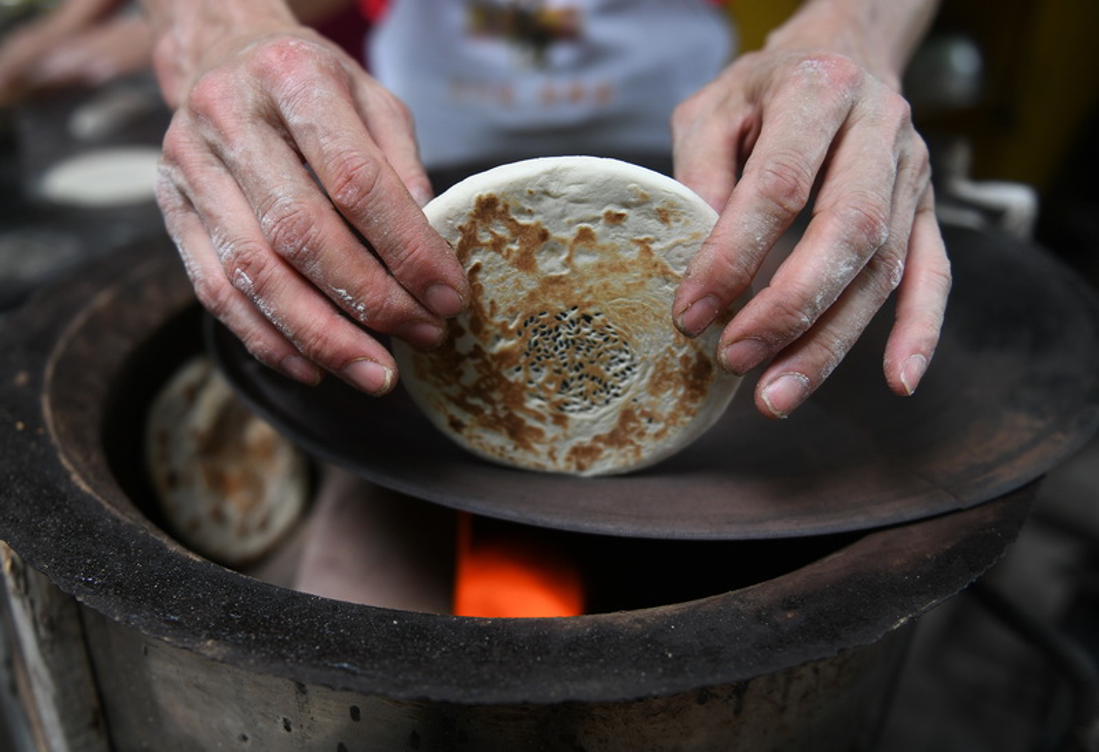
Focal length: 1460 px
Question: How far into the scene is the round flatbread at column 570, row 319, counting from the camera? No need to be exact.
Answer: roughly 499 mm

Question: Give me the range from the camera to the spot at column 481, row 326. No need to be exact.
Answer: roughly 496 mm

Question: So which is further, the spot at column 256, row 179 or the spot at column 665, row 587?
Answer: the spot at column 665, row 587

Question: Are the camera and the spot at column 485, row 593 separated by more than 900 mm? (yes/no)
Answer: no

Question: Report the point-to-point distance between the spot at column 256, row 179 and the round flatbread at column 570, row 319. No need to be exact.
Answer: roughly 115 mm

